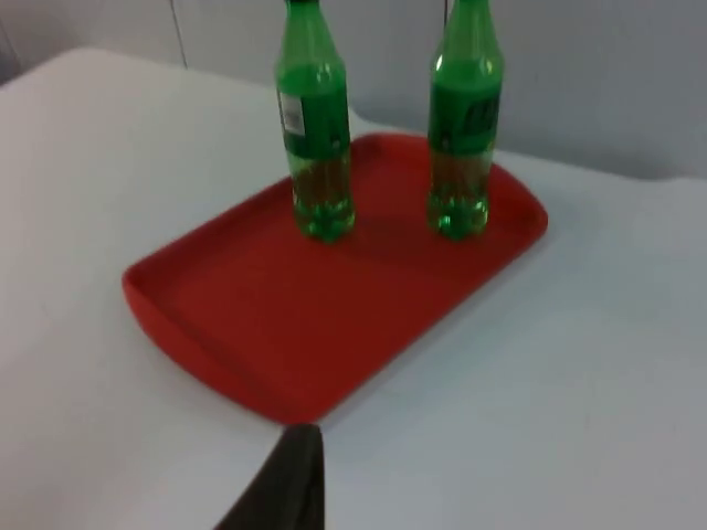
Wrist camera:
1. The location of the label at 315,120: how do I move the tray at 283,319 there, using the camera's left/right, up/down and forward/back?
Right by 2.9 cm, up by 17.1 cm, back by 1.7 cm
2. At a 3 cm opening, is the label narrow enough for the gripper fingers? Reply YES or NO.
NO
